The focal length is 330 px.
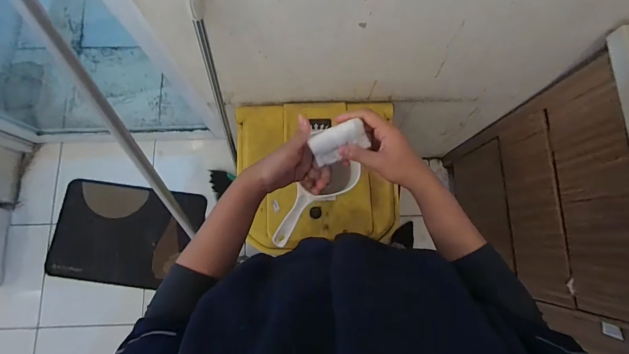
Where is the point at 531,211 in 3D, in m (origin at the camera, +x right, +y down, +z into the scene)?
(0.577, 0.091, 0.881)

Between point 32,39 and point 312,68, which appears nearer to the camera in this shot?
point 312,68

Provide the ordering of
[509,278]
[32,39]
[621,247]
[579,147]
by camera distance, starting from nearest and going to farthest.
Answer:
[509,278], [621,247], [579,147], [32,39]

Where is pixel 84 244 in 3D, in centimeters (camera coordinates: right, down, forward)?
(-90.9, 26.8, 130.6)

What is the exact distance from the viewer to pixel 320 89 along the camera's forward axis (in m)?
0.811

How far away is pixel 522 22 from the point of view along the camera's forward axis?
0.797 metres

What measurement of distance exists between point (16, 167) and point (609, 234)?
1.870 m

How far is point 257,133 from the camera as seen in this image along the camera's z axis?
0.863m

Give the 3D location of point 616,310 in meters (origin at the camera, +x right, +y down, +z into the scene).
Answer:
(0.584, 0.259, 0.639)

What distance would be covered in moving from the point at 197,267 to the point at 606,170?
76.2 cm

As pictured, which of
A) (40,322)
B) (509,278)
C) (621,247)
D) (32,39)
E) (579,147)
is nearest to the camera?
(509,278)

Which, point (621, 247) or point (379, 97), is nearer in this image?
point (621, 247)

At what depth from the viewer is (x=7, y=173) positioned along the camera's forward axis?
4.182 ft

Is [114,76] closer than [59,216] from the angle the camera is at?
No

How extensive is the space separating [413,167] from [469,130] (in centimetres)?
87.6

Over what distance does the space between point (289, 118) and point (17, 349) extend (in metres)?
1.326

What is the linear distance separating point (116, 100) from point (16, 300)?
0.851 metres

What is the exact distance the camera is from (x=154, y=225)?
1.349m

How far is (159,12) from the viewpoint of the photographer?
1.720ft

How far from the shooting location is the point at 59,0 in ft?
4.911

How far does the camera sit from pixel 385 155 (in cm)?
41.9

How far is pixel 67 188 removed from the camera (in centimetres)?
133.9
